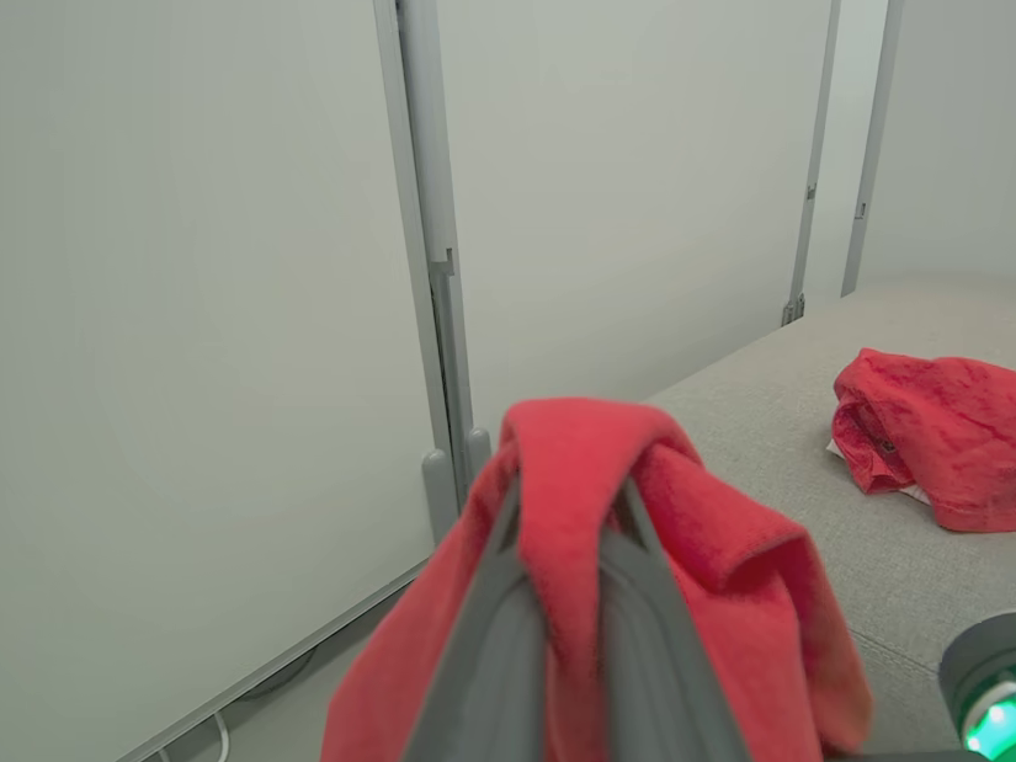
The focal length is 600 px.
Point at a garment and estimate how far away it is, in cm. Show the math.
Pixel: (951, 425)
Opposite edges: (958, 529), (991, 364)
Apparent size = √((991 − 958)² + (529 − 364)²) = 168 px
Real size ≈ 13.2 cm
Depth = focal length × real size ÷ apparent size = 600 × 13.2 ÷ 168 = 47.1 cm
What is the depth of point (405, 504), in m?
0.81
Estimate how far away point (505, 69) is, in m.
0.73
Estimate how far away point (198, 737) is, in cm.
70.0
